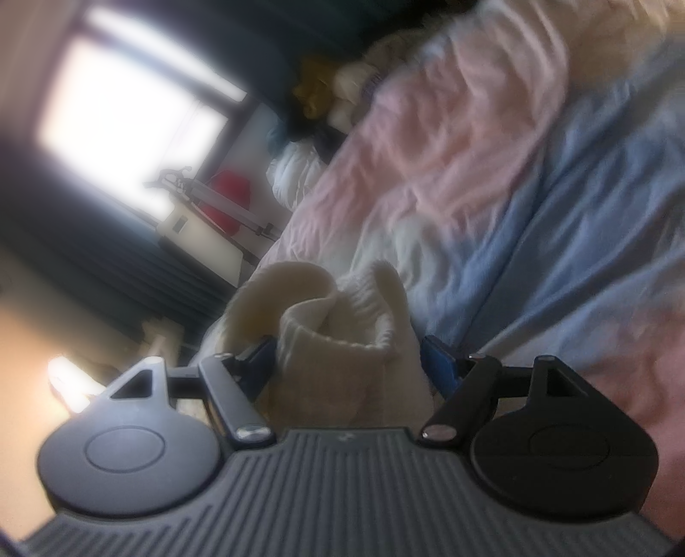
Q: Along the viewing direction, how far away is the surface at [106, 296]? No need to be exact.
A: 5 ft
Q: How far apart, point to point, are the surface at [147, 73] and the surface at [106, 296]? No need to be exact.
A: 5 ft
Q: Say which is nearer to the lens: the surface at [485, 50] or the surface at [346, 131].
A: the surface at [485, 50]
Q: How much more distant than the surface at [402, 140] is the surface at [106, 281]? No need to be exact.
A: 4 ft
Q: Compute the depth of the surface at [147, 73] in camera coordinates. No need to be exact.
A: 4 ft
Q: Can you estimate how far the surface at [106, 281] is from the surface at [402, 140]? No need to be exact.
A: 7 ft
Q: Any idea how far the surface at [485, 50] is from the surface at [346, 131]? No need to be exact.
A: 2 ft
